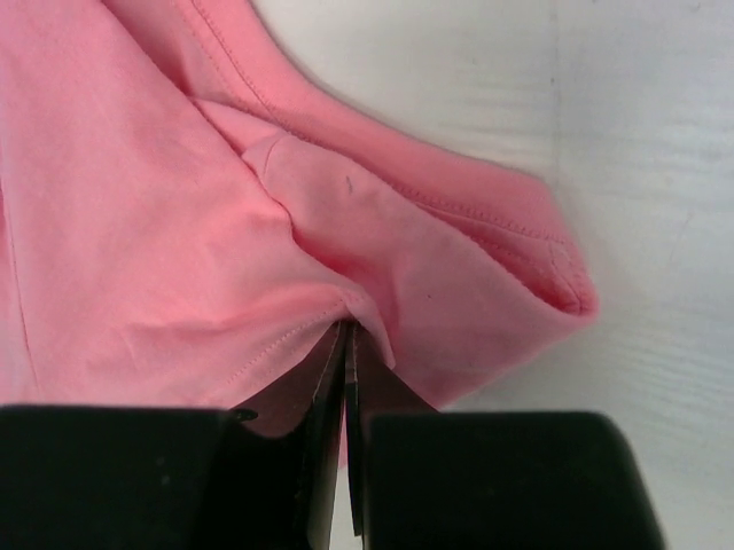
> i need the depth for the point at 682,298
About 11.0cm.
> What depth would a depth sensor at the camera report for the point at 701,110?
I'd estimate 9.7cm.
> depth from camera for the point at 630,309
Looks like 11.5cm.
> What's the range from the camera to the point at 680,248?
Approximately 10.7cm.
> Is the point at 654,257 more distant from the camera than 20cm?
no
> Estimate how far from the lens the point at 710,524 is.
The depth is 12.3cm.
